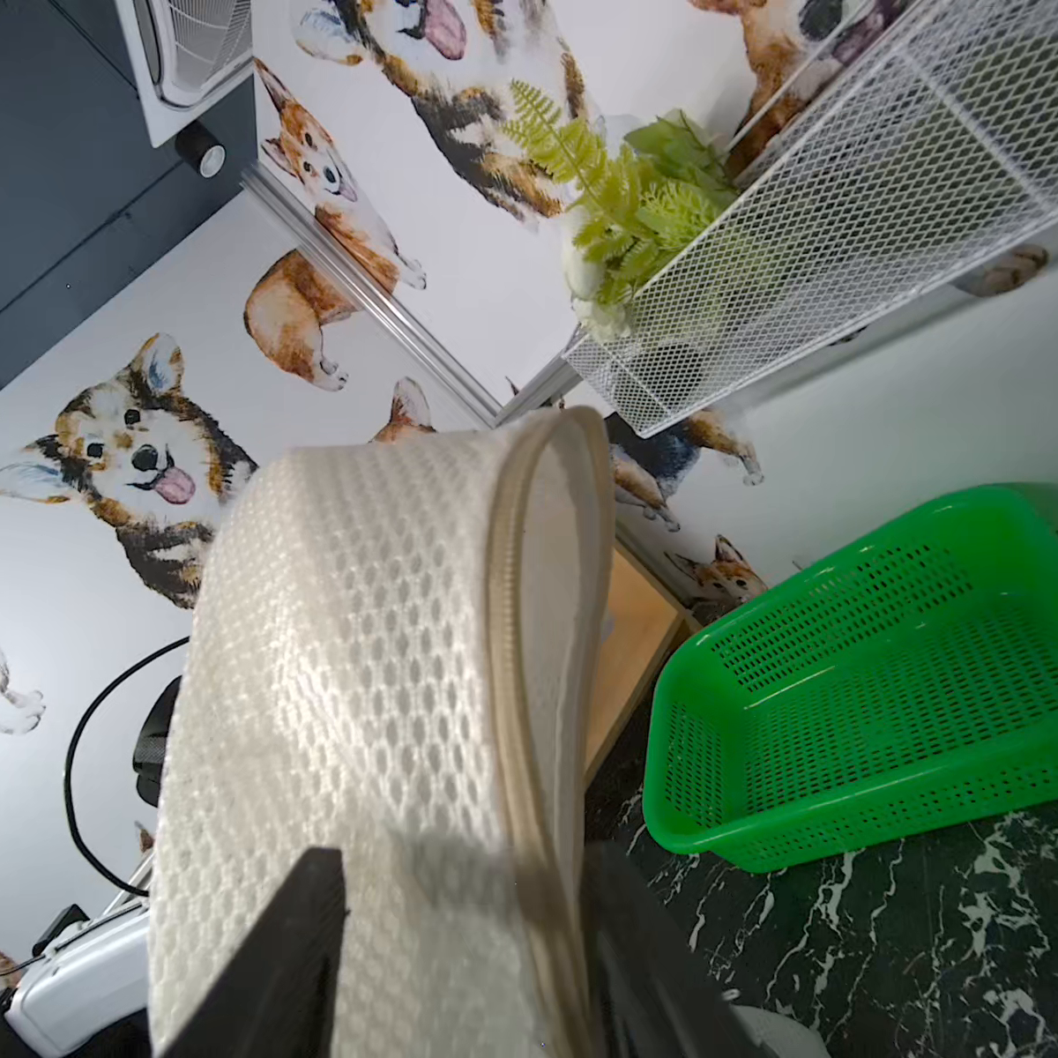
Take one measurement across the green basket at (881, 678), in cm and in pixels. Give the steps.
Physical size ≈ 25.2 cm
Opposite edges: (845, 546), (917, 833)
Size in the image = √((917 - 845)² + (833 - 546)²) = 296 px
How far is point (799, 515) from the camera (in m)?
0.701
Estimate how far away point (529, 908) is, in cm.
9.0
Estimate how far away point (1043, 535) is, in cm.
44.2
